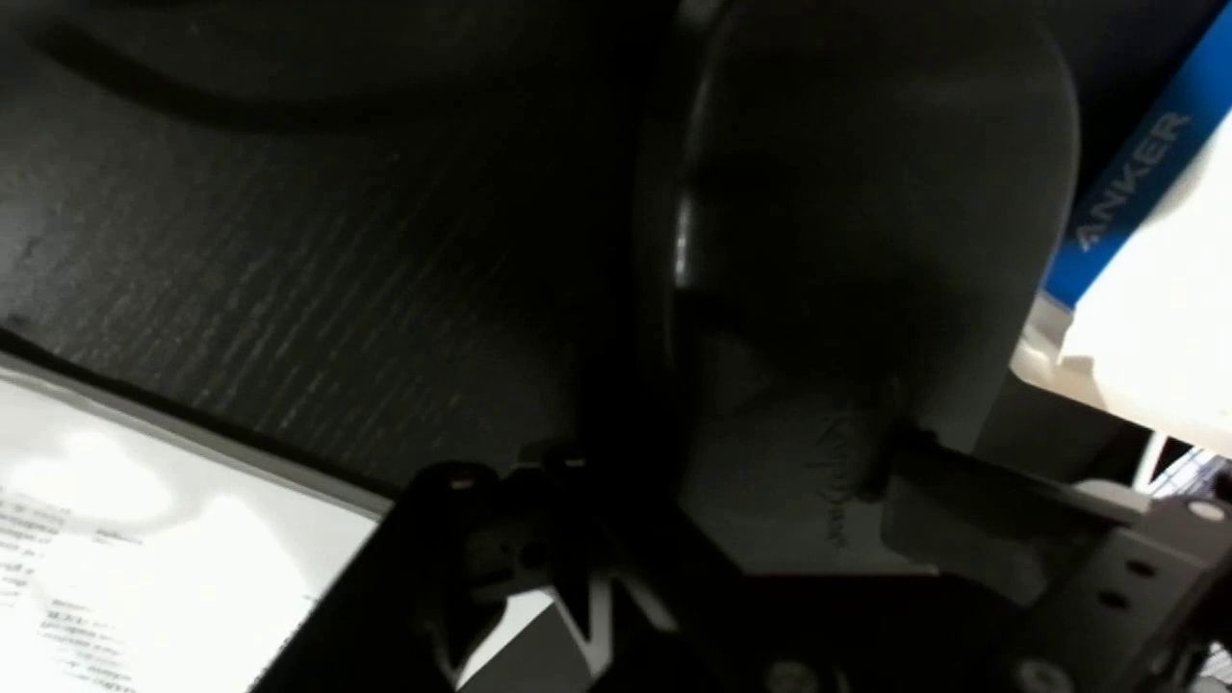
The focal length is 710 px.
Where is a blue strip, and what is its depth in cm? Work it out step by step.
Pixel: (1187, 114)
Endpoints: (1128, 140), (1176, 177)
Size in the image = √((1176 − 1128)² + (177 − 140)²) = 61 px
Actual size ≈ 1.3 cm
Distance = focal length × actual size ÷ size in the image = 710 × 1.3 ÷ 61 = 15.1 cm
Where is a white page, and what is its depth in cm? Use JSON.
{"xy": [173, 556], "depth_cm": 16.9}
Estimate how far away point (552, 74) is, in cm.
13.1
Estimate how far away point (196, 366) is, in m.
0.147
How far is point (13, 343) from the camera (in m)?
0.136
